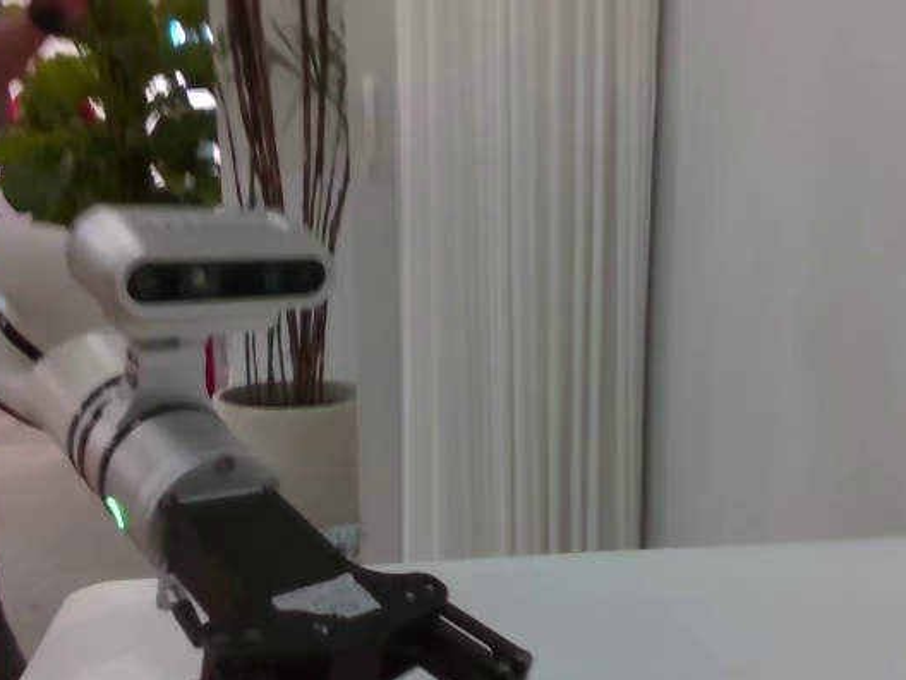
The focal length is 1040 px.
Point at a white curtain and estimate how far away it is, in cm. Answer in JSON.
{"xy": [522, 277], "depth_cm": 160.7}
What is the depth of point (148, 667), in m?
0.553
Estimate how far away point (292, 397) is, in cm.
230.0
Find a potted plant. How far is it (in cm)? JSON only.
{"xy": [304, 443], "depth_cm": 211.3}
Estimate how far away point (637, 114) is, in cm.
151.4
